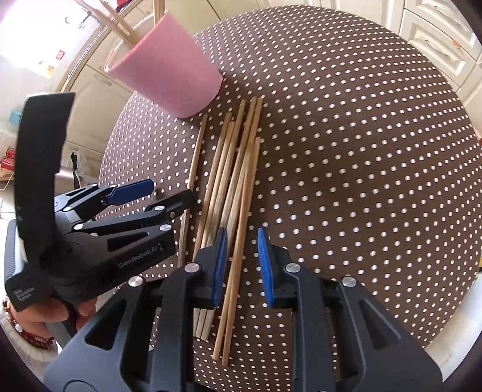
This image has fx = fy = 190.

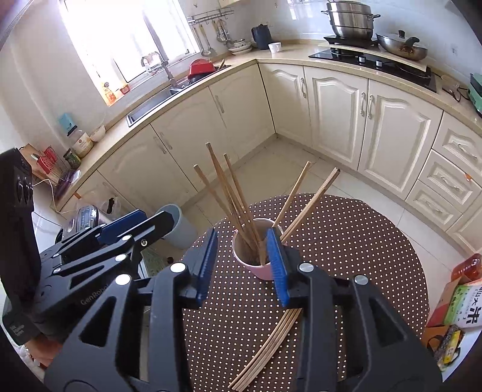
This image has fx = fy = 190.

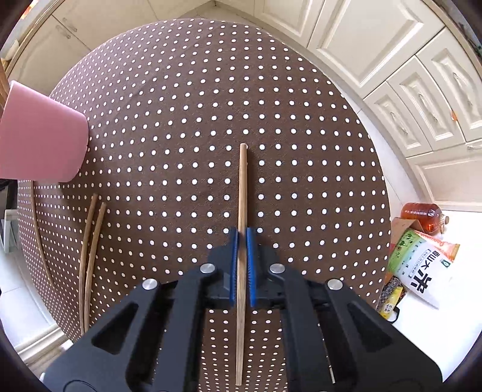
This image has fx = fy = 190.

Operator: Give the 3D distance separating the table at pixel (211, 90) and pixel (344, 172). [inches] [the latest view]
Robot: 5.5 inches
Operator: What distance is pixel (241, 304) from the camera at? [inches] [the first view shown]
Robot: 6.0 inches
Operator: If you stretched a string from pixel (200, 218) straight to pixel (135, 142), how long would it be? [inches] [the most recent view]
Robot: 3.8 inches
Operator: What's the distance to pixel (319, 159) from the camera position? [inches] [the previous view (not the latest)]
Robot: 54.7 inches
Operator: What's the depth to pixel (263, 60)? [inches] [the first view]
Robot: 7.5 inches
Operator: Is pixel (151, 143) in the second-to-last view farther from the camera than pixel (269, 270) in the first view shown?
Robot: yes
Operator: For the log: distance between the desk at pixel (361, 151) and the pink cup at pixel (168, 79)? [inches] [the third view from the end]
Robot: 7.4 inches
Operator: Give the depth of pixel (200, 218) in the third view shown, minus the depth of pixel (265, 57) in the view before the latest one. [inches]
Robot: -36.5 inches
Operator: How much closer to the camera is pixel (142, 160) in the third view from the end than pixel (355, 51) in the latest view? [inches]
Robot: 12.9 inches
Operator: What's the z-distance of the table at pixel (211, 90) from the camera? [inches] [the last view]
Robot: 5.9 inches
